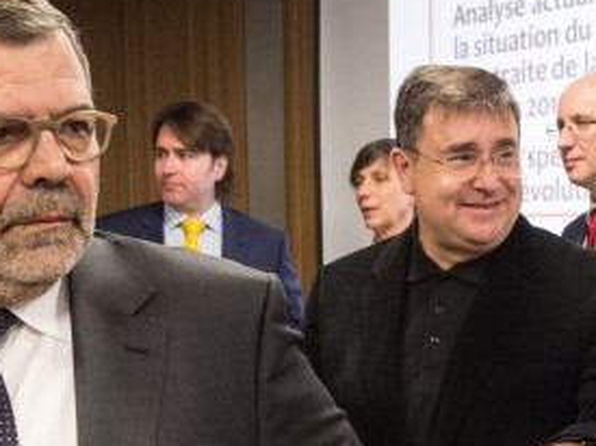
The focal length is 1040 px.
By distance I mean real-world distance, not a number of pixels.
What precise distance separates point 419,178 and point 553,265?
27cm

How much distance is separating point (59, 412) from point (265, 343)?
229mm

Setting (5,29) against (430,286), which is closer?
(5,29)

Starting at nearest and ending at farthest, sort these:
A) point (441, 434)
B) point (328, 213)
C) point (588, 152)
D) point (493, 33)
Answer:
point (441, 434) < point (588, 152) < point (493, 33) < point (328, 213)

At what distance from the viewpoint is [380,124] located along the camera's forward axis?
4954 mm

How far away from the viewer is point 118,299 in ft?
3.60

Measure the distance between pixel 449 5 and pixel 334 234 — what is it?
1.29m

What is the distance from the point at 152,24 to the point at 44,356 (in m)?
5.12

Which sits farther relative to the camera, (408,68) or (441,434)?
(408,68)

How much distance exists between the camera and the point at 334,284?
1.91m

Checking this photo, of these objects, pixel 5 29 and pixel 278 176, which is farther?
pixel 278 176

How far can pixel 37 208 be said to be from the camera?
1064 mm

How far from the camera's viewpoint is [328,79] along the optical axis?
17.1 feet

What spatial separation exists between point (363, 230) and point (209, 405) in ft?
13.5

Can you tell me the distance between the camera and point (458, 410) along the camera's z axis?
1.70m

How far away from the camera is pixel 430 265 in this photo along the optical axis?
1.88 metres

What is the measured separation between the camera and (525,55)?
170 inches

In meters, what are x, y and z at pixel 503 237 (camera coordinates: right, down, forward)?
(0.35, 0.02, 1.83)

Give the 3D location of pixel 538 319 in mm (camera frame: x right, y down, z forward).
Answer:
(377, 154, 1708)

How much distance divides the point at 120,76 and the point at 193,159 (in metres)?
2.81

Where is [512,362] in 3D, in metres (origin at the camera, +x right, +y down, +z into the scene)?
(0.34, 0.22, 1.70)

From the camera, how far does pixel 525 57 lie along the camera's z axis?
432 cm

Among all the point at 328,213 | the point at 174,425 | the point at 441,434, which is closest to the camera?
the point at 174,425
